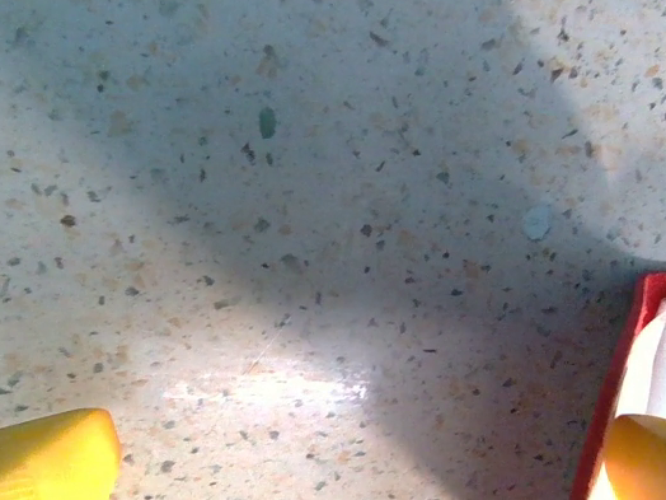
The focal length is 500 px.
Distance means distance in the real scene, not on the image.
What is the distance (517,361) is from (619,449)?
0.035 metres

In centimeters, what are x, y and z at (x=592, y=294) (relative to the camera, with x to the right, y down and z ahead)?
(6.4, 1.1, 11.9)

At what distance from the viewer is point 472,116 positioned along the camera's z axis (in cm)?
10.2

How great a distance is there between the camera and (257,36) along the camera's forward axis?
0.300 ft

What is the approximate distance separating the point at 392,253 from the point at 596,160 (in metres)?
0.052

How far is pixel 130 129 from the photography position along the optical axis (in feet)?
0.301

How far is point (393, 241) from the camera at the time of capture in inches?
4.19

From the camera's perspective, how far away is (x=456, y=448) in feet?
0.407

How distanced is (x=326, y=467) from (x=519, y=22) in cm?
10.8

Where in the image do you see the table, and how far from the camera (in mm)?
[329, 208], 102 mm

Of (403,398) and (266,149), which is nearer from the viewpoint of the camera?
(266,149)

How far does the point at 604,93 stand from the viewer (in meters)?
0.106

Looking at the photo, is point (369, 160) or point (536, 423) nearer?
point (369, 160)

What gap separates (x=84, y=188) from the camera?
0.093 metres

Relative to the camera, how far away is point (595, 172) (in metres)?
0.111

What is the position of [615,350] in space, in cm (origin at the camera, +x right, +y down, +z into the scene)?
(7.4, 2.6, 12.5)

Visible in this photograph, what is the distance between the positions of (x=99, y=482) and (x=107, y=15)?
0.269 ft

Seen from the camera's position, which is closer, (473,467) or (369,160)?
(369,160)
